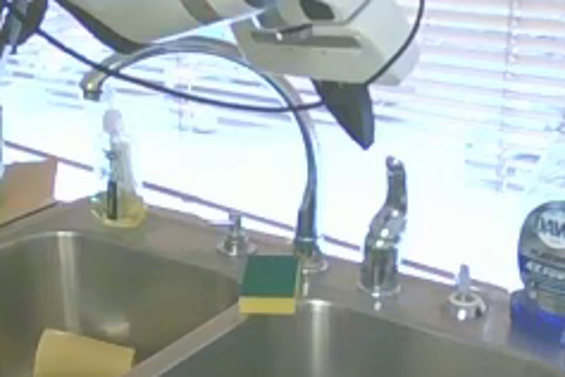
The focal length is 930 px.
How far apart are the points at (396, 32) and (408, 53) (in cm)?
2.3
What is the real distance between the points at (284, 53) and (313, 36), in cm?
5.3
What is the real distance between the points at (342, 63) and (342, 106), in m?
0.07
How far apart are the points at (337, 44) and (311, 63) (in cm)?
5.0
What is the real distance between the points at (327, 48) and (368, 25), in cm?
6.6
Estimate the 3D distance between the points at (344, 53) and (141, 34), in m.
0.18
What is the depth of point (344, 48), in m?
0.81
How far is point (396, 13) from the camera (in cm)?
78.3
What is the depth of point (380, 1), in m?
0.78
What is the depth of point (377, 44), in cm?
77.5
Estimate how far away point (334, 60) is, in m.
0.83
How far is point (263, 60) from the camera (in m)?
0.91
